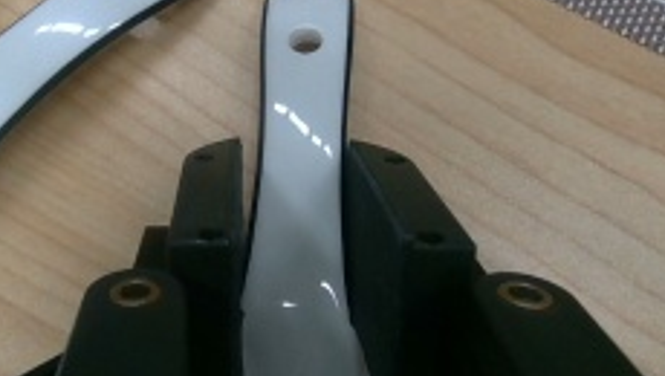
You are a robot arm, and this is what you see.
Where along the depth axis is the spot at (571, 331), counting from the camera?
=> Maybe 7.0 cm.
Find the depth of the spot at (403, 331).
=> Maybe 8.0 cm.
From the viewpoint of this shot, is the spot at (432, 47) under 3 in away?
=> no
